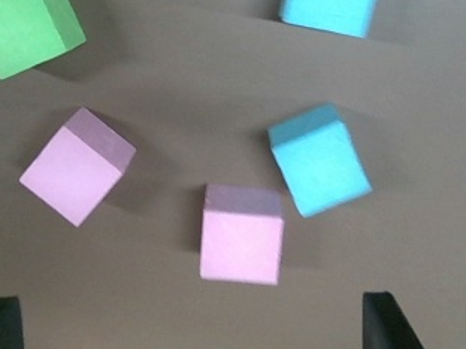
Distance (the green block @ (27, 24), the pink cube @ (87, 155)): 10.9 centimeters
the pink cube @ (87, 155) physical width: 7.8 centimeters
